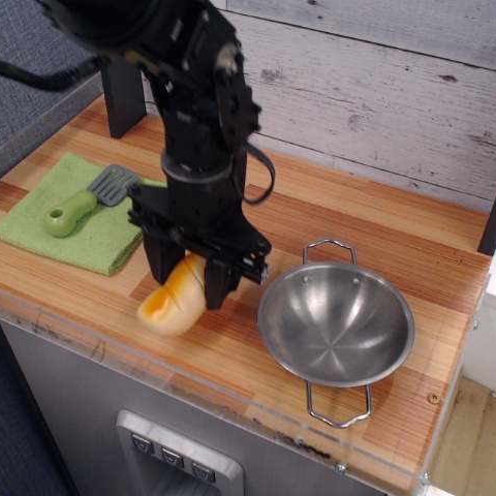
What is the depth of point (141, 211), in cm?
41.2
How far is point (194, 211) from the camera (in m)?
0.37
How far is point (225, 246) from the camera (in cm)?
38.5
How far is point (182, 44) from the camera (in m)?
0.27
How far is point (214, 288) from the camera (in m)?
0.40
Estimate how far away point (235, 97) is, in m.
0.32
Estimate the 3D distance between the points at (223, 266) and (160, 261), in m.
0.06
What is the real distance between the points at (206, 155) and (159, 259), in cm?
10.2
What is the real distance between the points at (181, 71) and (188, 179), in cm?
8.3
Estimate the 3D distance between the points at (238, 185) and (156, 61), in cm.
13.7
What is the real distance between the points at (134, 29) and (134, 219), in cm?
20.0
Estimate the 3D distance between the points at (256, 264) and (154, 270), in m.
0.08
